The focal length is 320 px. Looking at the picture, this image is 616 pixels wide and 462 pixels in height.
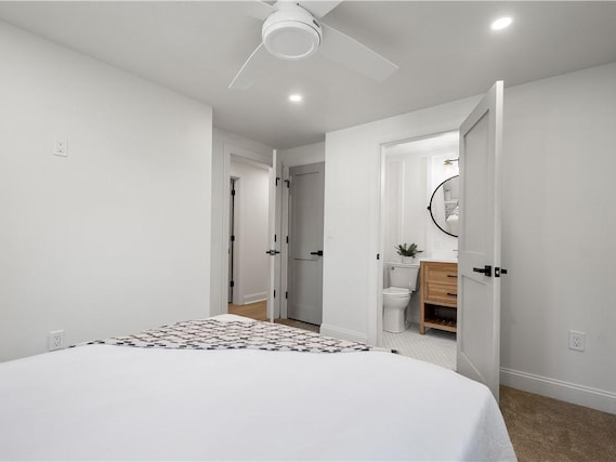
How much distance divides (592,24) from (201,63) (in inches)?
91.0

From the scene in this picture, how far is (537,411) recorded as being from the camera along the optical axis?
83.8 inches

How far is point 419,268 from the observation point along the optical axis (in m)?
3.96

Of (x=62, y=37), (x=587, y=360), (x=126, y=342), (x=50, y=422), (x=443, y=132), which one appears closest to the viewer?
(x=50, y=422)

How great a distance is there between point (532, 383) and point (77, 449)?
2.84 m

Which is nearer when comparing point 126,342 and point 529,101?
point 126,342

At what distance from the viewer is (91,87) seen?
209cm

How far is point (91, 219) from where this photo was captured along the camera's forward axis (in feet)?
6.81

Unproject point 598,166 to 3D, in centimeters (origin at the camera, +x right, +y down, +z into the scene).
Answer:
(196, -44, 222)

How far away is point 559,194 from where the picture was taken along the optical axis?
2.34 metres

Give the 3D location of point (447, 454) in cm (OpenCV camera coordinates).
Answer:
(33, 53, 76)

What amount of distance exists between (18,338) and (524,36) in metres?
3.40

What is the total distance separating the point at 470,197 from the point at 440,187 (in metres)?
1.77

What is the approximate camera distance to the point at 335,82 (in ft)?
8.01

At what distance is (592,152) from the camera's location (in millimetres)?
2237

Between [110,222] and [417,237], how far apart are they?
11.6ft

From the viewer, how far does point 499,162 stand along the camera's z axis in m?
2.00

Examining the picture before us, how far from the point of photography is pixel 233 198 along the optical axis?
5.07 m

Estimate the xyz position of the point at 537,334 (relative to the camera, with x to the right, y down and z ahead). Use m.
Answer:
(1.69, 0.77, 2.40)

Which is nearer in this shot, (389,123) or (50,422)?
(50,422)

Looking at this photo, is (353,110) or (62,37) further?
(353,110)

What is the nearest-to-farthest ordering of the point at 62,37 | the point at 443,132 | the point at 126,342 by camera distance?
1. the point at 126,342
2. the point at 62,37
3. the point at 443,132

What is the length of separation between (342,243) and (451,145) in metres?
1.95
